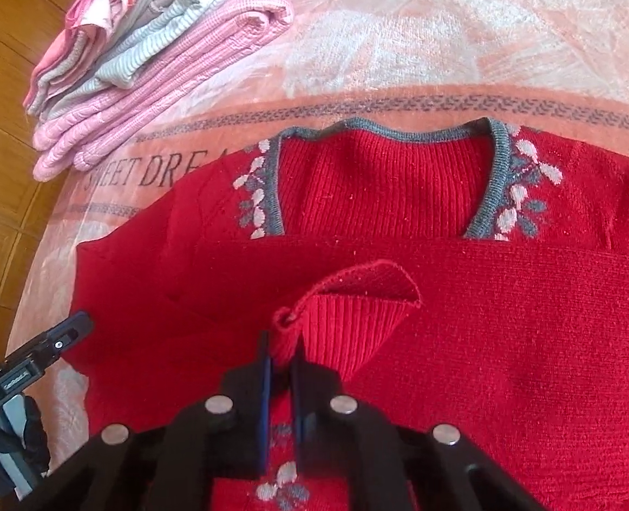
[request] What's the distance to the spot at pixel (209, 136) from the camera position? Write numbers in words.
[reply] Thirty centimetres.
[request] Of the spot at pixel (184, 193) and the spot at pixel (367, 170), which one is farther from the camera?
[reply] The spot at pixel (184, 193).
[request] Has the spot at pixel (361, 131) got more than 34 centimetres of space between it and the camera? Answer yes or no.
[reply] No.
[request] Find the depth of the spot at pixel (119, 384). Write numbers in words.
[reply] Twenty-one centimetres.
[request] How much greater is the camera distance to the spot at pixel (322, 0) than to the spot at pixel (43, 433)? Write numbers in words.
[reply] Twelve centimetres.
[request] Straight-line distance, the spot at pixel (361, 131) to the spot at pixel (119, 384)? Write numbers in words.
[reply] Twenty-five centimetres.
